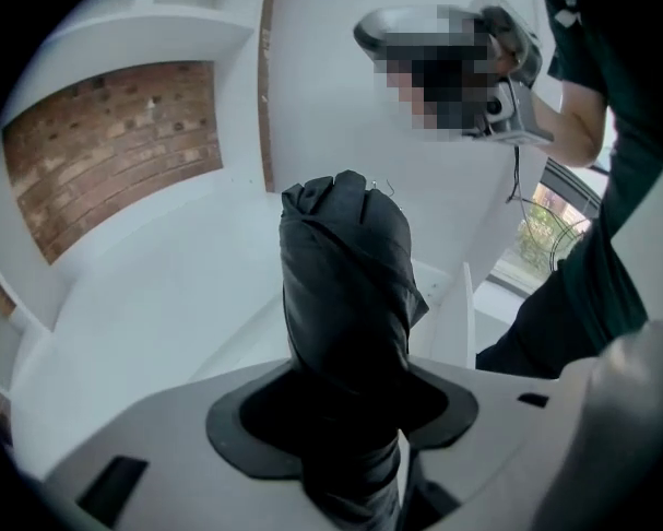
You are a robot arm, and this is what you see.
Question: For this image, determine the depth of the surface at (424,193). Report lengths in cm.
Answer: Around 53.5 centimetres

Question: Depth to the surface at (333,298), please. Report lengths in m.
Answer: Around 0.075 metres

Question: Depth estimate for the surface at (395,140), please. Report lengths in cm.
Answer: Around 47.7 centimetres

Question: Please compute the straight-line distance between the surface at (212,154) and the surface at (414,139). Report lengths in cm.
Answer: Around 75.2 centimetres

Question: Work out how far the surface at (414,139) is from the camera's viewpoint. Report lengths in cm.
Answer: Around 44.5 centimetres

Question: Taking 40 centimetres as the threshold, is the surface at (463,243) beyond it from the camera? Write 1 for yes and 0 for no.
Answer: 1

